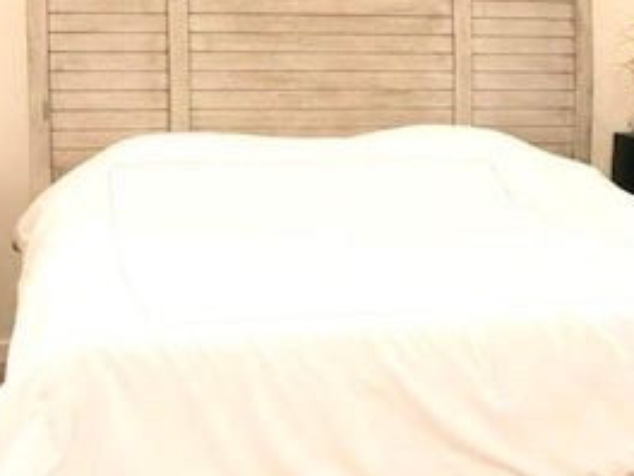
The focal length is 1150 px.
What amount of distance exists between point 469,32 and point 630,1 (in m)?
0.71

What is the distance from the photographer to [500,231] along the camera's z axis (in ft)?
9.78

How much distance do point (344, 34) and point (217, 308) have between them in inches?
74.7

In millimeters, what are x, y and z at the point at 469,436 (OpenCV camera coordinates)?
(262, 340, 1976)

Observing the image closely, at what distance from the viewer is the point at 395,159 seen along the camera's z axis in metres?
3.39

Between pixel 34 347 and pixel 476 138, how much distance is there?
1.93 meters

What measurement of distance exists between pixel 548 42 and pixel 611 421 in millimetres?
2113

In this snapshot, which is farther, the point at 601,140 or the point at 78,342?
the point at 601,140

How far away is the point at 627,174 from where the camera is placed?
397cm

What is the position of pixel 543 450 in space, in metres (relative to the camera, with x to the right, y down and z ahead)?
(0.40, 0.37, 2.01)

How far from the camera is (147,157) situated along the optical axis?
329cm

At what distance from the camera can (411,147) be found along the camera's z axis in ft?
11.3

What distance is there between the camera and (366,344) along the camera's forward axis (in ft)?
6.42

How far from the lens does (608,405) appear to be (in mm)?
2045

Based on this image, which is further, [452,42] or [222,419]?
[452,42]

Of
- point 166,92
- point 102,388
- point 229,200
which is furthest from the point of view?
point 166,92

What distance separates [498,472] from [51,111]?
7.16 feet

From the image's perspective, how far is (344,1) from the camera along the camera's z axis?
377cm

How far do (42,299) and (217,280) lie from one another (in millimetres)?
350

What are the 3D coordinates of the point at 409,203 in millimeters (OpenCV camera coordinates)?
(259, -98, 3209)

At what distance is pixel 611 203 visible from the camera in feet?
10.6

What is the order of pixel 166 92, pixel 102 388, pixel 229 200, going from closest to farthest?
pixel 102 388, pixel 229 200, pixel 166 92

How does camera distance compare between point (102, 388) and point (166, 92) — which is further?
point (166, 92)
